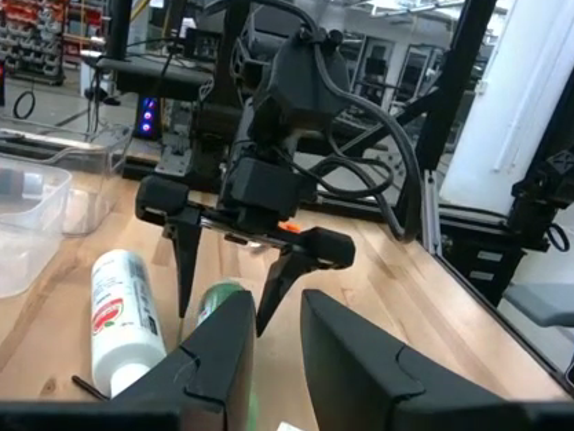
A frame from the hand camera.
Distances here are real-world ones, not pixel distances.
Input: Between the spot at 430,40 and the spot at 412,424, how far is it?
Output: 4.489 m.
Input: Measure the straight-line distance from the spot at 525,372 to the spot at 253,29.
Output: 0.419 m.
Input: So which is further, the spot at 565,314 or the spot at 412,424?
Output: The spot at 565,314.
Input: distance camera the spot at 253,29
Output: 0.412 m.
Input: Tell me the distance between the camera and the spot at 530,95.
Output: 3.247 m.
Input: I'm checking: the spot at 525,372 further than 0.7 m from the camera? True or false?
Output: False.
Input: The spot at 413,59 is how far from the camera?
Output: 4.134 m.
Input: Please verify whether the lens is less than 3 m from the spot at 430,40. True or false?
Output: False.
